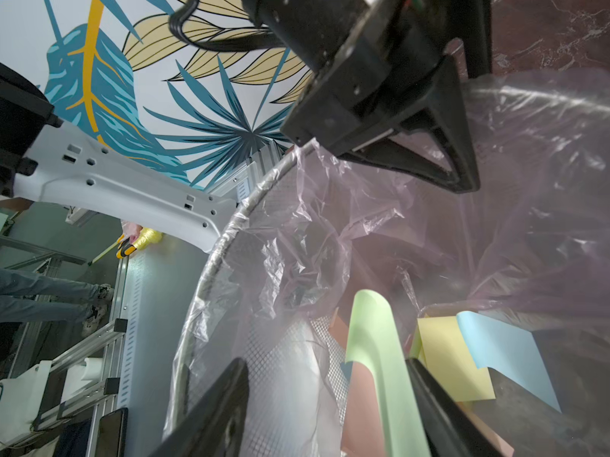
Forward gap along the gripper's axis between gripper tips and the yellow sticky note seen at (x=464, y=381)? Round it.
8 cm in the pointing direction.
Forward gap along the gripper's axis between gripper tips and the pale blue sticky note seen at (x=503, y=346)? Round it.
8 cm in the pointing direction.
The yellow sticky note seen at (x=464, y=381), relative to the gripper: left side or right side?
Right, that's it.
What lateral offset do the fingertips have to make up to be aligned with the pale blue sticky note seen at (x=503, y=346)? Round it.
Maybe 14 cm to the right.
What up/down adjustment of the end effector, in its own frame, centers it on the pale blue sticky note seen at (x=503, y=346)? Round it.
It's 9 cm down.
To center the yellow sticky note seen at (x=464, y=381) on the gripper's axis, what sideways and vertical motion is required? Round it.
Shift 12 cm to the right and 13 cm down.
